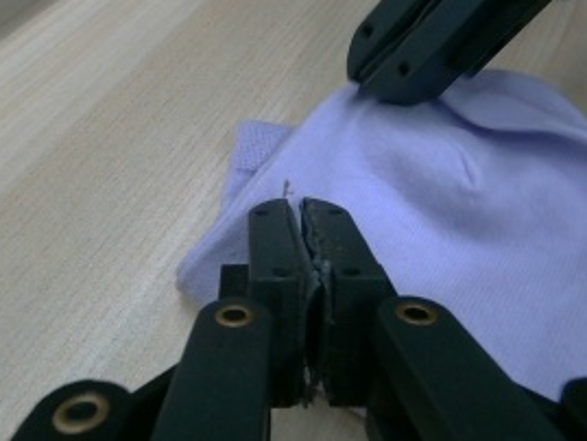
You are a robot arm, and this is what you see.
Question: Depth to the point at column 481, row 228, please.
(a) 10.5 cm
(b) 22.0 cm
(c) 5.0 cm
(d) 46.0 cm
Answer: a

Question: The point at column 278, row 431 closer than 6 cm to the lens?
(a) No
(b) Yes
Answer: a

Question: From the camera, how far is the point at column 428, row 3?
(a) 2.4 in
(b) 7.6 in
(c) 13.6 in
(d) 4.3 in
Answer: d

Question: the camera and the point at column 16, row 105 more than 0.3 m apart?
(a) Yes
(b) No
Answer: b

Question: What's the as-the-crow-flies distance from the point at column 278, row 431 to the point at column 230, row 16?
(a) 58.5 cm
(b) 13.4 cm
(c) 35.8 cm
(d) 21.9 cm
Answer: b

